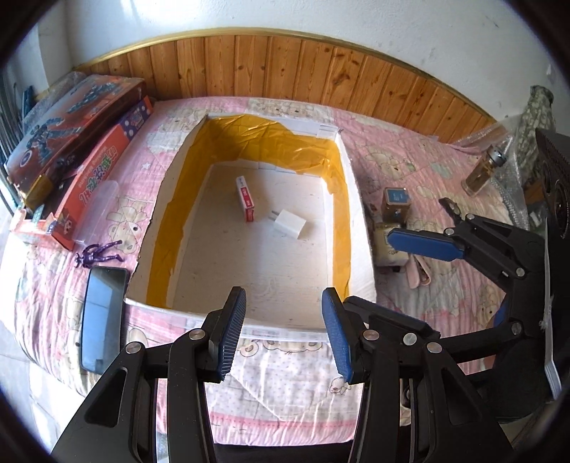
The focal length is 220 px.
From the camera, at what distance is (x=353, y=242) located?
0.23 meters

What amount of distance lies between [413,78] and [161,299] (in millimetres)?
806

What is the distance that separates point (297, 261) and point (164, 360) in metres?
0.26

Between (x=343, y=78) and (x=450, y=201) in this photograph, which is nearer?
(x=450, y=201)

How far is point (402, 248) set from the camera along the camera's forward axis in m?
0.14

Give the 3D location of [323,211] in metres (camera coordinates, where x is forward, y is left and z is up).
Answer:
(0.365, -0.070, 0.042)

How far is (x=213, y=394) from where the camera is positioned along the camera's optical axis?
0.686 ft

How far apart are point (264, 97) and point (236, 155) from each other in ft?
1.10

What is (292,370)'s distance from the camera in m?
0.24

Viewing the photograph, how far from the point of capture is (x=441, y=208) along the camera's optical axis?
1.391ft

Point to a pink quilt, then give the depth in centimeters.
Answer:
(285, 377), 23.1 centimeters

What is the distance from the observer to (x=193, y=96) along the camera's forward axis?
0.54 meters

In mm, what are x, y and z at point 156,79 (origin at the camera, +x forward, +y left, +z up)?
(462, 385, 480)

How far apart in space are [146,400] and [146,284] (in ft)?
0.54

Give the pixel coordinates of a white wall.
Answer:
[320,21]

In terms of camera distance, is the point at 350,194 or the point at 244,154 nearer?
the point at 350,194

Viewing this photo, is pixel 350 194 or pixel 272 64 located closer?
pixel 350 194

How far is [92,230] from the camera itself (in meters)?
0.28

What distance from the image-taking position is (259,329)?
0.16 m
